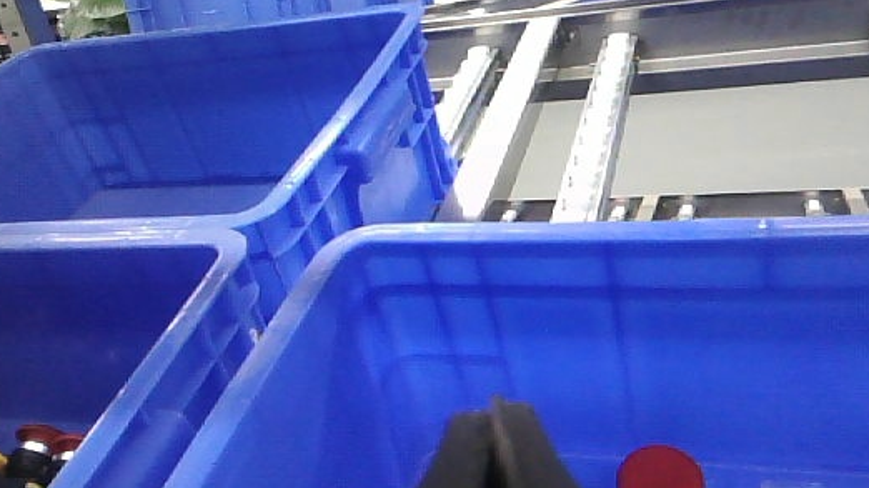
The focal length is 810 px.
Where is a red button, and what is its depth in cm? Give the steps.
Pixel: (660, 480)
Edges: (618, 483), (703, 483)
Apparent size = 703 - 618 = 85 px
Actual size ≈ 3.6 cm
Depth = focal length × actual size / apparent size = 810 × 3.6 / 85 = 34.3 cm
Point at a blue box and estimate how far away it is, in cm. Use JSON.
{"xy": [290, 132], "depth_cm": 76.3}
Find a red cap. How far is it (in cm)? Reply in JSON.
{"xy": [35, 432], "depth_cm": 50.6}
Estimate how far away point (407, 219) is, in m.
0.631
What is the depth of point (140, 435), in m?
0.334
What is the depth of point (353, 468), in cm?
40.7
